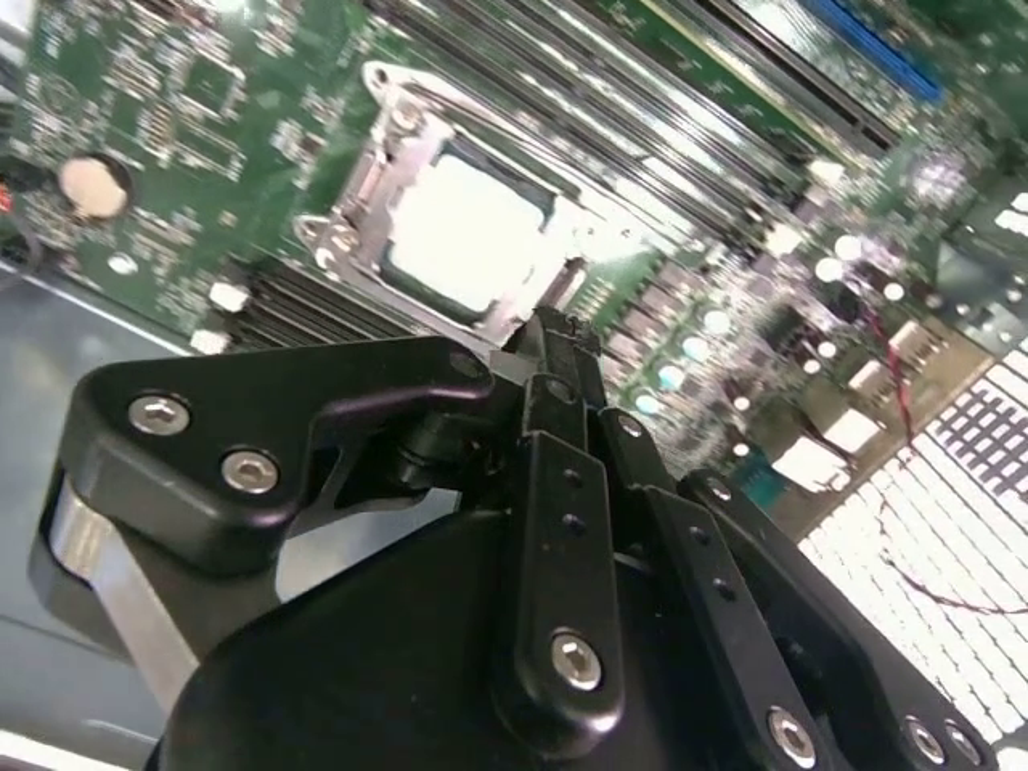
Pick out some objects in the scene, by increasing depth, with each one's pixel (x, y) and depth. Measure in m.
1. green motherboard: [766, 216]; 0.207 m
2. thin red wire: [893, 362]; 0.227 m

